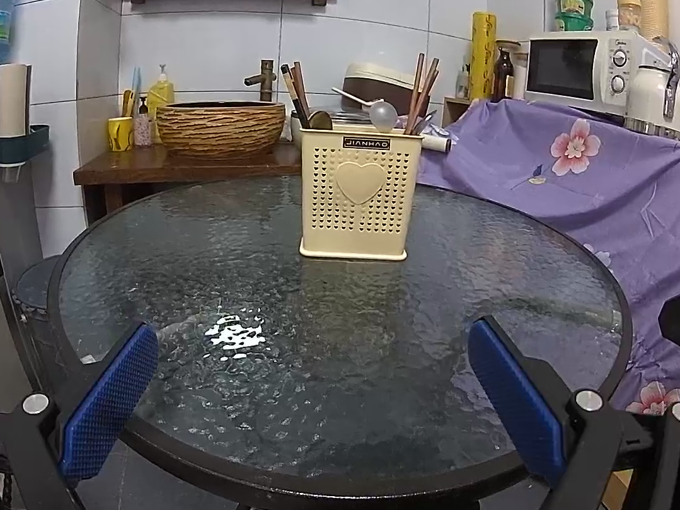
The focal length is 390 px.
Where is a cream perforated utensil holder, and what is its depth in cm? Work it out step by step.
Pixel: (358, 176)
Endpoints: (359, 258), (361, 130)
Apparent span = sqrt((361 - 359)^2 + (258 - 130)^2) = 128 px
Real span: about 15.7 cm
Distance = focal length * real span / apparent span = 390 * 15.7 / 128 = 47.8 cm
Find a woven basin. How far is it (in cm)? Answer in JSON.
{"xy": [194, 128], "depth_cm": 95.4}
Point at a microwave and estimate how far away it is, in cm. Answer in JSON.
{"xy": [579, 69], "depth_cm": 90.6}
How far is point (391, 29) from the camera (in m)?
1.393
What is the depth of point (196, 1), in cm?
121.2
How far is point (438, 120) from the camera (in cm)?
155.8
